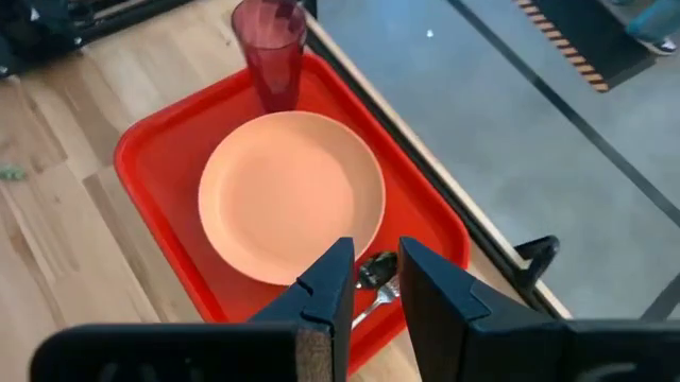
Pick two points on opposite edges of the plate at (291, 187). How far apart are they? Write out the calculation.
True size ≈ 25.2 cm
Edges: (204, 228), (375, 160)
Apparent size = √((375 − 204)² + (228 − 160)²) = 184 px
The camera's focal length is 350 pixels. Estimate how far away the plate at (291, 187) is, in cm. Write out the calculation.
Depth = focal length × true size ÷ apparent size = 350 × 25.2 ÷ 184 = 47.9 cm
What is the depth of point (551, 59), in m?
1.833
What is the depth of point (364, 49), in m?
1.723
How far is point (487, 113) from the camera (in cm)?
166.7
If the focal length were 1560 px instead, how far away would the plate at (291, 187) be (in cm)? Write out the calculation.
Depth = focal length × true size ÷ apparent size = 1560 × 25.2 ÷ 184 = 213.7 cm
